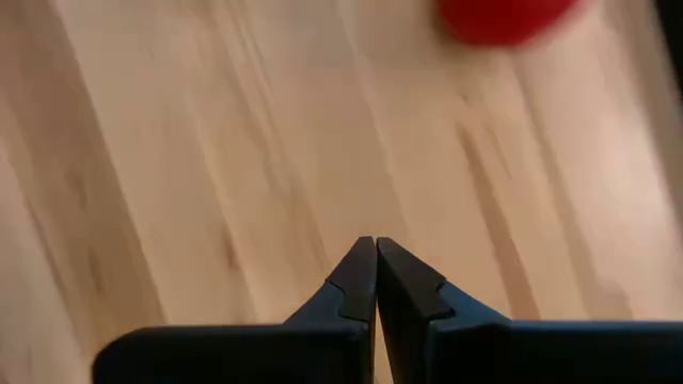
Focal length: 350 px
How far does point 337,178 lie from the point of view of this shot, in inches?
About 7.3in.
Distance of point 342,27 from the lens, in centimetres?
Point 342,27 sits about 18.5cm away.
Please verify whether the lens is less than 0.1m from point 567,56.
no
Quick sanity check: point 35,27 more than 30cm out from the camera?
no
